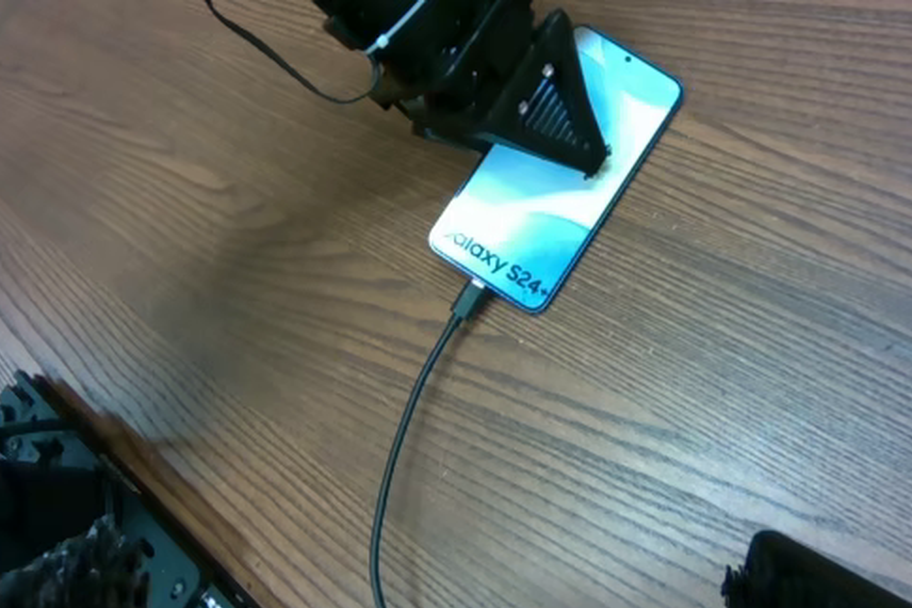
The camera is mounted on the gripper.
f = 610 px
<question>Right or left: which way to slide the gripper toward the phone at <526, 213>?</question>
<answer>Pretty sure it's right.</answer>
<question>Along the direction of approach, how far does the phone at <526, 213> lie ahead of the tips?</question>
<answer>0.271 m forward.</answer>
